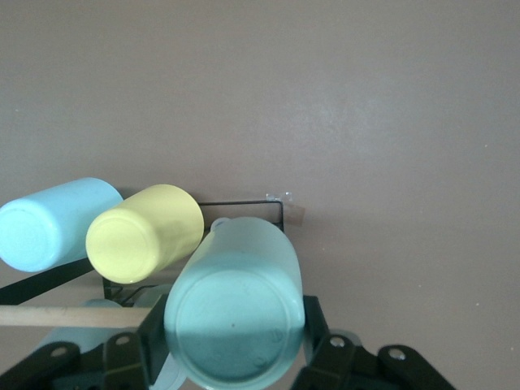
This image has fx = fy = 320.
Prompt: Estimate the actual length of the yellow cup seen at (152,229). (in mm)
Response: 103

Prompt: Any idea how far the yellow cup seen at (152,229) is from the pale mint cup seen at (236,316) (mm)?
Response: 130

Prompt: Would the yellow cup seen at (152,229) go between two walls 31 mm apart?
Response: No.

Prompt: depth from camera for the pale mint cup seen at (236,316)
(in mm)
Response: 123

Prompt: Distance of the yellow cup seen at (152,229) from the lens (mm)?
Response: 230

